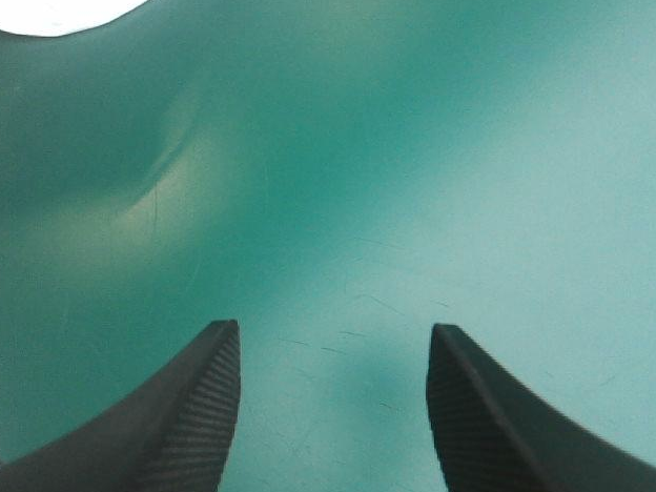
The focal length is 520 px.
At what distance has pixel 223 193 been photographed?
396 mm

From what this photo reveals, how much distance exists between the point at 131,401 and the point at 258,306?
293 mm

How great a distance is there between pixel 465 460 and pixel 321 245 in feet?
0.95

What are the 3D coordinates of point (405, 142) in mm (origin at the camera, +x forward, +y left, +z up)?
(391, -59, 79)

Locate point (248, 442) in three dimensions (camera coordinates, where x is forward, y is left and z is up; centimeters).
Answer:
(36.0, 5.4, -13.2)

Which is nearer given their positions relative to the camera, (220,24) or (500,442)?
(500,442)

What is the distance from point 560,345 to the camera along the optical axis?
1.153ft

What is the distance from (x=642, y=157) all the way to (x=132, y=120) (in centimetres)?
38.8

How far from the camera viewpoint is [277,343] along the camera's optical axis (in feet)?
1.21

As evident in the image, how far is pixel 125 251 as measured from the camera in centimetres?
39.4

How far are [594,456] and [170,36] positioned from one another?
0.44 metres

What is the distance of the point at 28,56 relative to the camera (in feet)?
1.43

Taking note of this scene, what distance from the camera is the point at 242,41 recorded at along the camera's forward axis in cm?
42.1

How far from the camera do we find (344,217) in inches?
15.09

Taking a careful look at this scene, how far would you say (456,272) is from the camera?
0.37 metres

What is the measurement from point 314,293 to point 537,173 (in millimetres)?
183

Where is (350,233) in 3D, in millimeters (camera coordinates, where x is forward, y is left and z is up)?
(380, -17, 9)

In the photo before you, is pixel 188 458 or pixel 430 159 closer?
pixel 188 458

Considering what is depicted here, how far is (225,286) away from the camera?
0.38m

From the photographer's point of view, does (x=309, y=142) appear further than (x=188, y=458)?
Yes

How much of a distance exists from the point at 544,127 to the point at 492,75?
56 millimetres
